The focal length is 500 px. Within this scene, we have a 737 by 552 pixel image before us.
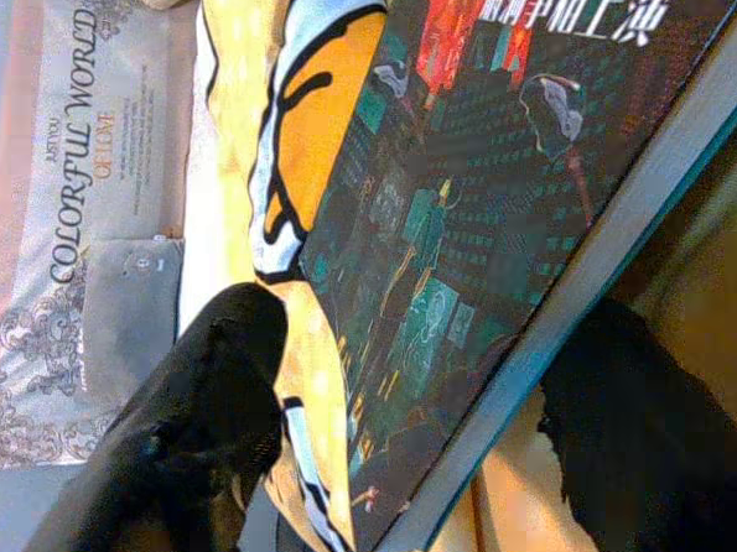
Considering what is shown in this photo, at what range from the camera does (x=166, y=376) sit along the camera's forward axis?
0.232ft

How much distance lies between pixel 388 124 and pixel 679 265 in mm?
95

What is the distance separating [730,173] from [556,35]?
35 millimetres

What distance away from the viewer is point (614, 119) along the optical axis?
0.225 feet

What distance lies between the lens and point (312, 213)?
0.746 feet

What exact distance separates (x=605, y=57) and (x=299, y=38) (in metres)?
0.171

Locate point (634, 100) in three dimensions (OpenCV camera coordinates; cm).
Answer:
(3.5, -2.3, 6.5)

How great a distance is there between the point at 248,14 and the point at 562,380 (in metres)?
0.236

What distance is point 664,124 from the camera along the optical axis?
6.2 cm

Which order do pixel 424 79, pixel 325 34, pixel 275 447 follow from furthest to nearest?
pixel 325 34, pixel 424 79, pixel 275 447

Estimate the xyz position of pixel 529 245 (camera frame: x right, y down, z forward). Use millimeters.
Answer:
(25, -5, 78)

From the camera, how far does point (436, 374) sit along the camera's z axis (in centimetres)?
10.0

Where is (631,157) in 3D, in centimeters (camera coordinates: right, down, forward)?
(3.4, -1.5, 6.5)

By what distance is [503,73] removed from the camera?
0.097m

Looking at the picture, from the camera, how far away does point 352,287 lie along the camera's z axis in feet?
0.561

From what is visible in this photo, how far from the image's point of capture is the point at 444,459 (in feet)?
0.305

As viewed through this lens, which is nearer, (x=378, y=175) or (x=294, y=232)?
(x=378, y=175)

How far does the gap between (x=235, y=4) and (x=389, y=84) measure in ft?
0.472

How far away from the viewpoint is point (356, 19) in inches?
7.99

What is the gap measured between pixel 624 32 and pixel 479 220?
0.038 metres

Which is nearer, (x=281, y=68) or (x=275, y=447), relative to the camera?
(x=275, y=447)

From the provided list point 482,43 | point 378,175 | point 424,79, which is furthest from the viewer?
point 378,175
